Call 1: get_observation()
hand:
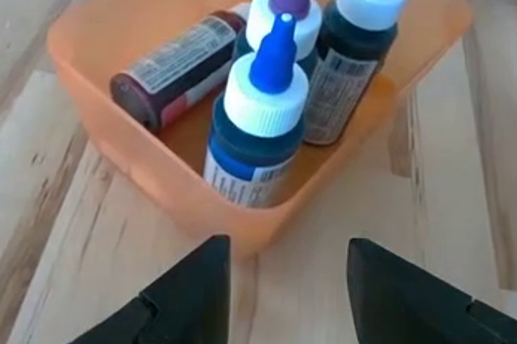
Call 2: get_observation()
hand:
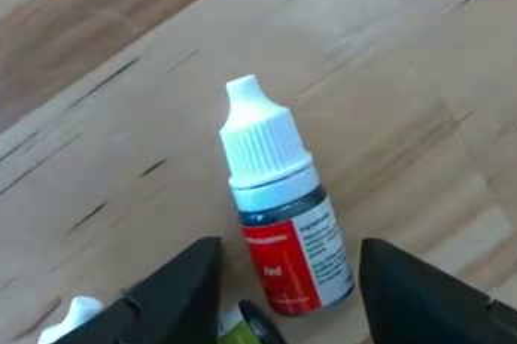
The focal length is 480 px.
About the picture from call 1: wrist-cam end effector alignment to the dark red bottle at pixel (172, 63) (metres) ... left by 0.050, up by 0.029
